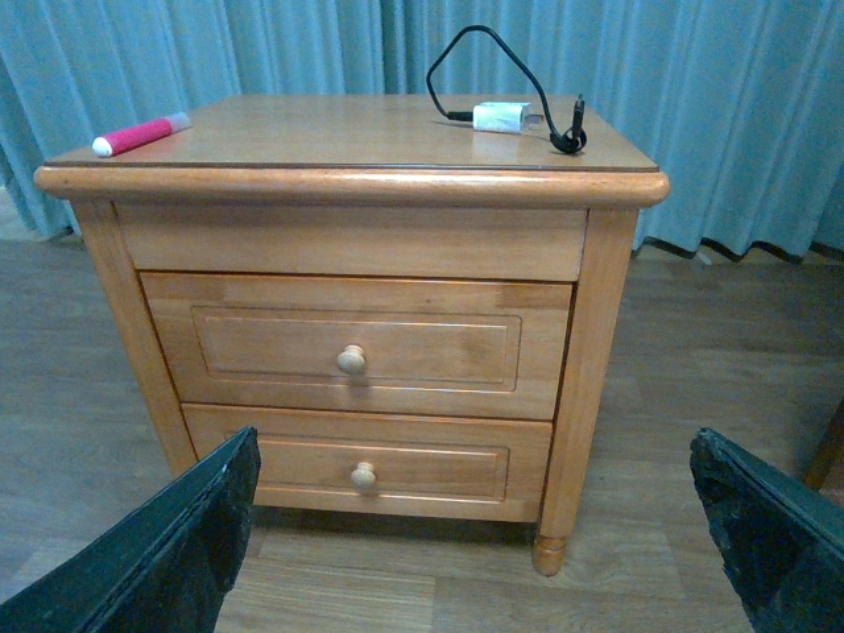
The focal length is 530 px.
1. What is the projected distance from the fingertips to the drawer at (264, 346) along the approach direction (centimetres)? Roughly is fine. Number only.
33
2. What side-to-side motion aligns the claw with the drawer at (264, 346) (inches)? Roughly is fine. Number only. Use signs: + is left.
6
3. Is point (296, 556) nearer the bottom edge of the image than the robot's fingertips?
yes
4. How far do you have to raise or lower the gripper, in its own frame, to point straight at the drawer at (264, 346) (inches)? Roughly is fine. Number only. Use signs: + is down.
7
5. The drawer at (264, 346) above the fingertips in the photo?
yes
